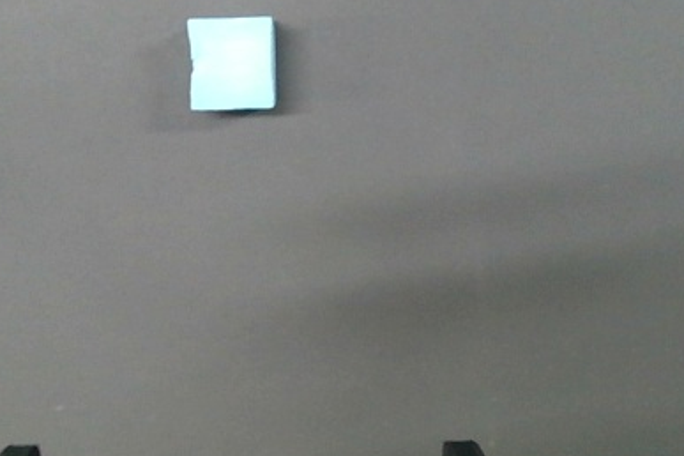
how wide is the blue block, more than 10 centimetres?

No.

